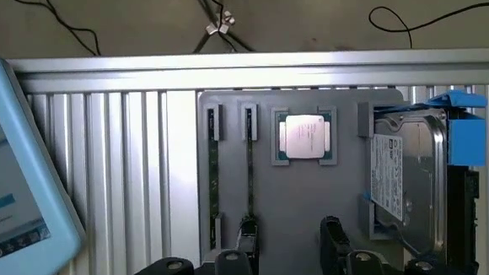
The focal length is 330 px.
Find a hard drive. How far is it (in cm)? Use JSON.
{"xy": [411, 212], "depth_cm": 22.4}
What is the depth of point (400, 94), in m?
0.335
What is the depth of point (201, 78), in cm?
34.3
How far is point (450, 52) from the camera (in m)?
0.337
